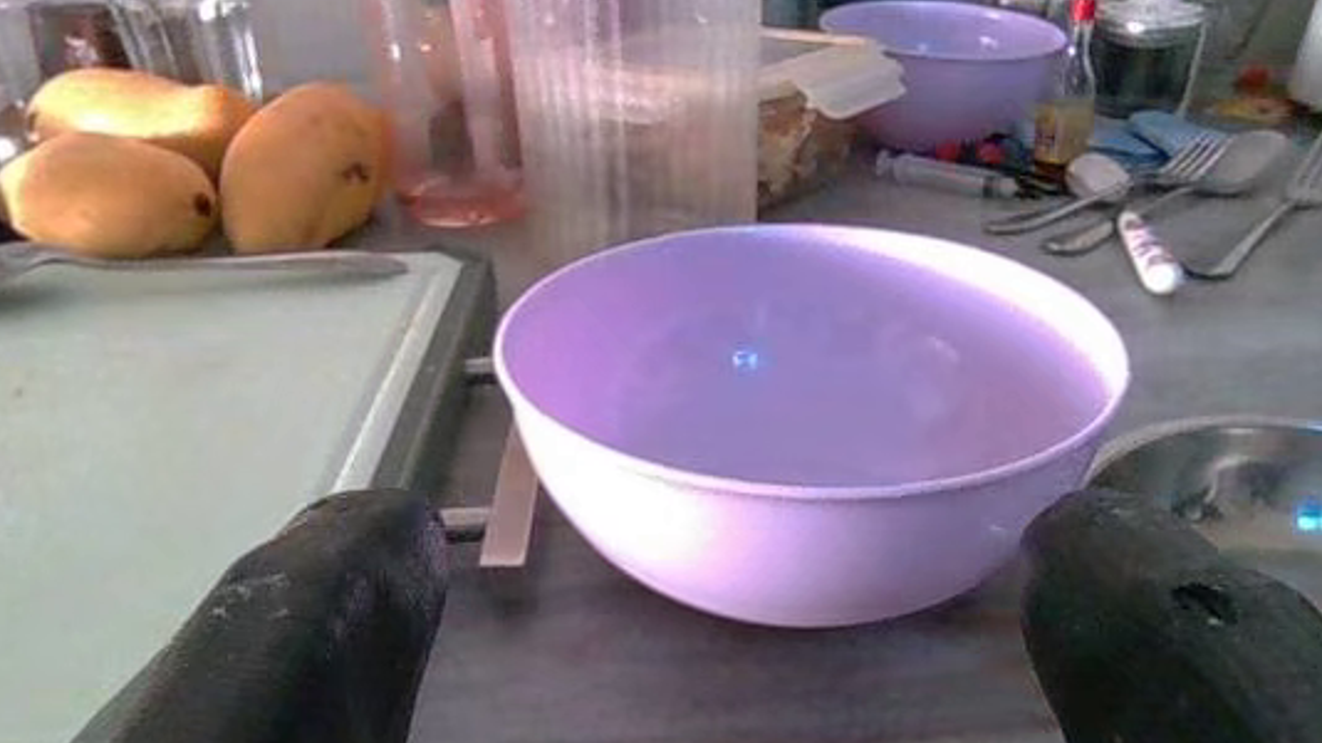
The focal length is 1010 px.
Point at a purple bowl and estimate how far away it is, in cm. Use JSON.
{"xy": [813, 404], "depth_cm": 26.8}
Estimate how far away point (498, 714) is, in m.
0.210
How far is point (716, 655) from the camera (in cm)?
22.3
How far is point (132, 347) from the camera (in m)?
0.324
